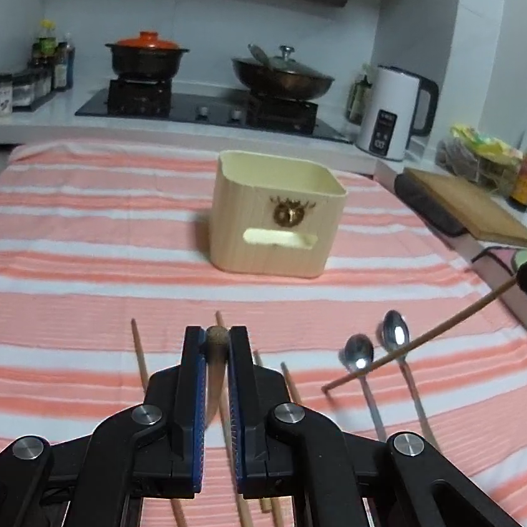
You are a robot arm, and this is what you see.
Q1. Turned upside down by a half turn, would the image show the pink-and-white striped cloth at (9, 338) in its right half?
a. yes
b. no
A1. a

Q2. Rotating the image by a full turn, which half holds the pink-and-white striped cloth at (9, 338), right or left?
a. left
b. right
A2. a

